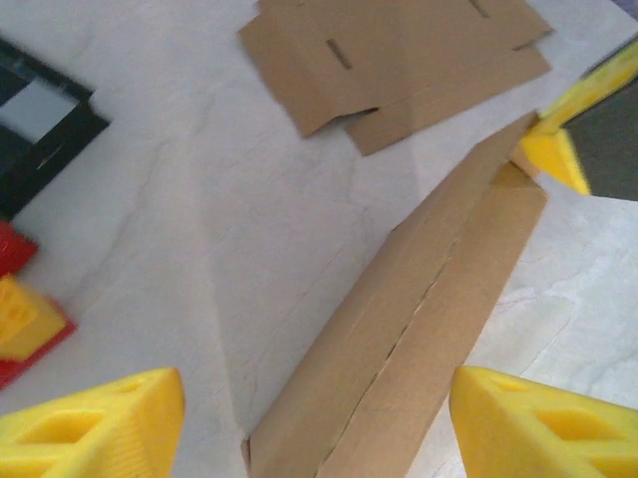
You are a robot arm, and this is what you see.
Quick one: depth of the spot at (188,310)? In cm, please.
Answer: Roughly 29.4 cm
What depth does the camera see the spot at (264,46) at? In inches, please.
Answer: Roughly 14.8 in
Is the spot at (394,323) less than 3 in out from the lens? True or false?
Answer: False
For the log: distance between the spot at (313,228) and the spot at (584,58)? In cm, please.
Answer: Roughly 40.7 cm
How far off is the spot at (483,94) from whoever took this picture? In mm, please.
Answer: Roughly 413 mm
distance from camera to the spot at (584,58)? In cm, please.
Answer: Roughly 46.3 cm
